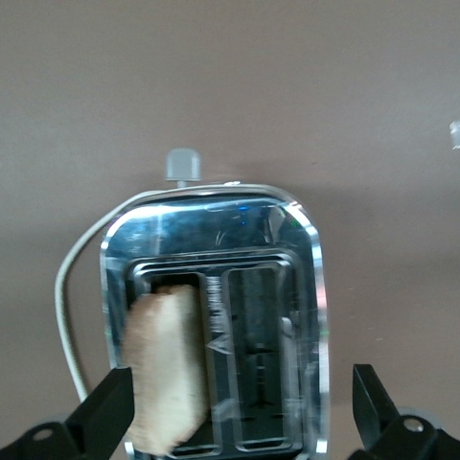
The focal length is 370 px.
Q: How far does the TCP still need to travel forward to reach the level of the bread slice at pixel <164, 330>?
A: Approx. 6.7 cm
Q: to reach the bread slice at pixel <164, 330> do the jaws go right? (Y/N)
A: N
